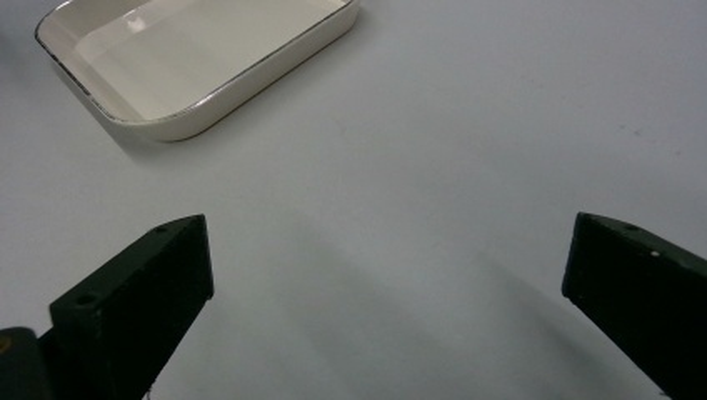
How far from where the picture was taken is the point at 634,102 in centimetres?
15.1

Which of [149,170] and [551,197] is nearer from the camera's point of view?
[551,197]

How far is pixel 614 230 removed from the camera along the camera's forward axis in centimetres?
7.4

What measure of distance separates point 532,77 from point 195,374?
7.03 inches

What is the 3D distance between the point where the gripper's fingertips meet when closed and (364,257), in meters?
0.02

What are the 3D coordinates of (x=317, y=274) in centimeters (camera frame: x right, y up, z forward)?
(-1.2, -2.5, 12.3)

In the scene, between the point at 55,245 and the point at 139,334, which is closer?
the point at 139,334

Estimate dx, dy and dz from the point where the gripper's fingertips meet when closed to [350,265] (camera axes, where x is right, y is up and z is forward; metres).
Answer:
(-0.009, -0.016, 0.011)

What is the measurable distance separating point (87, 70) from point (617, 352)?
0.27m

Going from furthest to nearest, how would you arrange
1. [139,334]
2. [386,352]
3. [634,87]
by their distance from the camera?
[634,87]
[386,352]
[139,334]

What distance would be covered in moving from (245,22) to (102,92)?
0.285 ft

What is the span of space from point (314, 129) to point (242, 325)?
0.286 feet

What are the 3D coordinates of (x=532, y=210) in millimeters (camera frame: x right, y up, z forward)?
(63, -4, 127)

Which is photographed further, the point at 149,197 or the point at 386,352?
the point at 149,197

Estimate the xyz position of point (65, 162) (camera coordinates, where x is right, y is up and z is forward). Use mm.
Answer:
(-133, 17, 166)

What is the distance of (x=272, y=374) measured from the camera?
0.349 feet

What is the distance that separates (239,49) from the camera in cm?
19.7

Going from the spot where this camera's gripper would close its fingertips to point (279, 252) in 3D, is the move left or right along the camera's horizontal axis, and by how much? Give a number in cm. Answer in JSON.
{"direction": "left", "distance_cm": 3.5}

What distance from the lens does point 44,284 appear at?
13.1 cm

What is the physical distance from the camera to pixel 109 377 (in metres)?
0.06

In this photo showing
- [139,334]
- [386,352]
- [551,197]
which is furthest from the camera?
[551,197]

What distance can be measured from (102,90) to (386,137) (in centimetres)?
15.4

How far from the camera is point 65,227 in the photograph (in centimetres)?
14.5

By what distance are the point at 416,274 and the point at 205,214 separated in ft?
0.27

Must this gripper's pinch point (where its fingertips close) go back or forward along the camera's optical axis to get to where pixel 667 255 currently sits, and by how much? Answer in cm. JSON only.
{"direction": "back", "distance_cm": 4.8}

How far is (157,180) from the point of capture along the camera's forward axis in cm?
15.4

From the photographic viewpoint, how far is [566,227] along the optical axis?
12.3 cm
